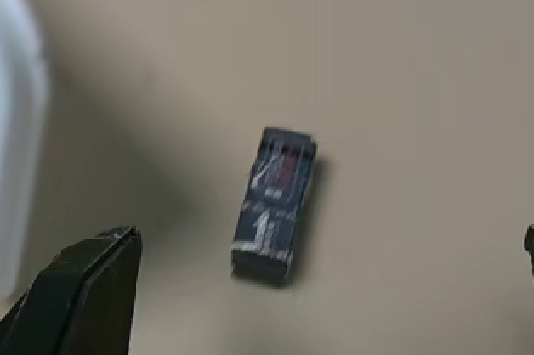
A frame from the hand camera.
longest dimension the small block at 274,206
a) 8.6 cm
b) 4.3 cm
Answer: b
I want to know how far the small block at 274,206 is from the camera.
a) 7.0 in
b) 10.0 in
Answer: a
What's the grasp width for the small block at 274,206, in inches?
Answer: 0.6 in.
